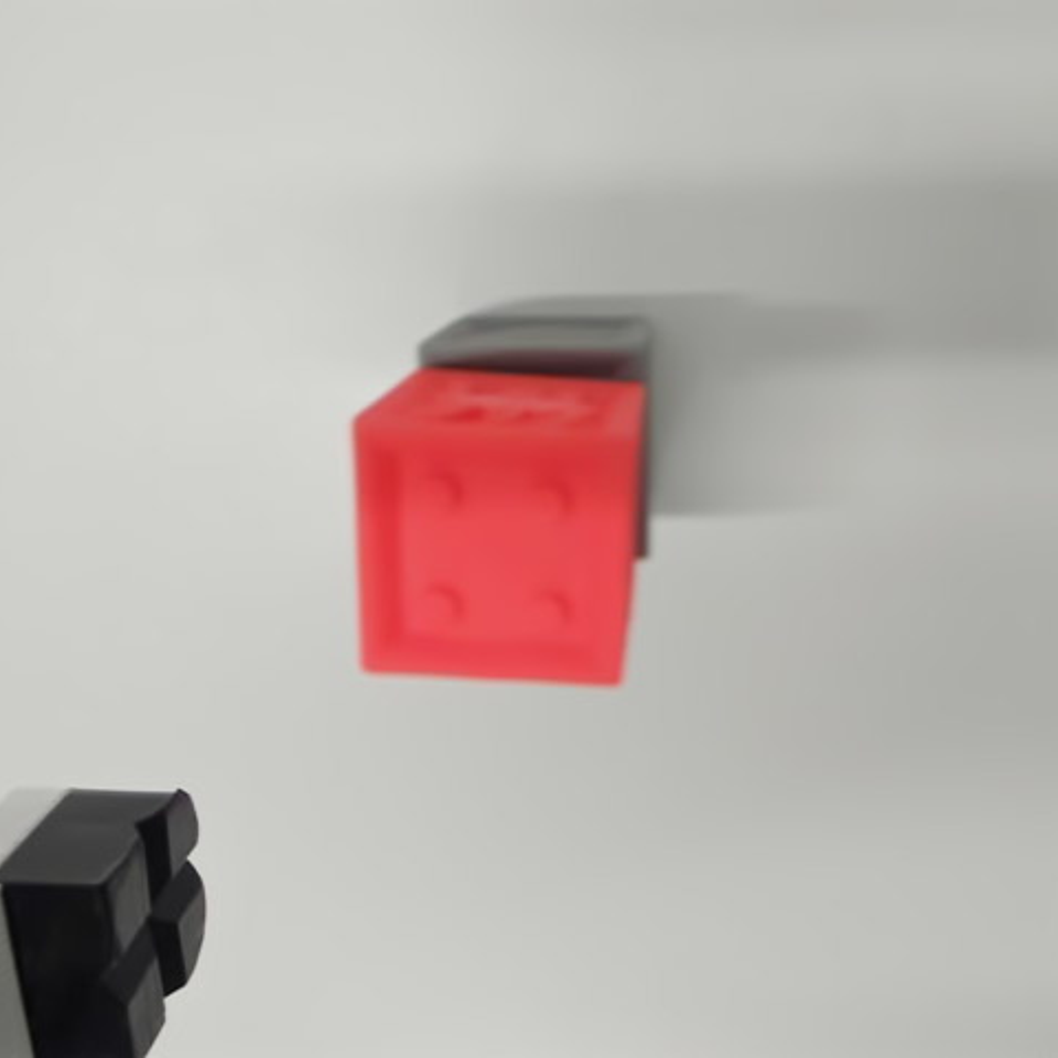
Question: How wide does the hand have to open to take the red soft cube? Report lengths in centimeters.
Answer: 5.5

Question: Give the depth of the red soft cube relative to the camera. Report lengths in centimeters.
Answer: 22.0

